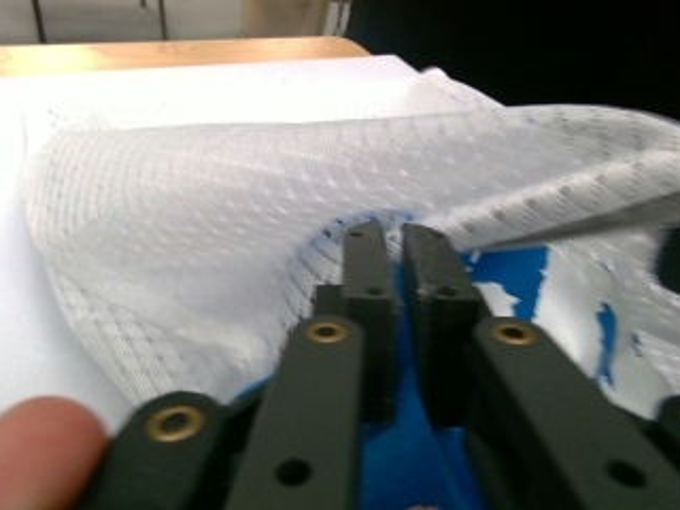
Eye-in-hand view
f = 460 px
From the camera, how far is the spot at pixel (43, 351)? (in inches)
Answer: The camera is 6.5 in from the spot at pixel (43, 351).
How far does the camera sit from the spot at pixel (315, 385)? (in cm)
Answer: 6.2 cm, roughly.
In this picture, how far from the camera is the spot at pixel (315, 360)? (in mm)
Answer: Depth: 66 mm.
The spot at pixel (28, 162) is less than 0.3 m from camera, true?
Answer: yes
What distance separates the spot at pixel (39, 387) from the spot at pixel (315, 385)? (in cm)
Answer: roughly 13.9 cm
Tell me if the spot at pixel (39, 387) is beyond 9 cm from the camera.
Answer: yes
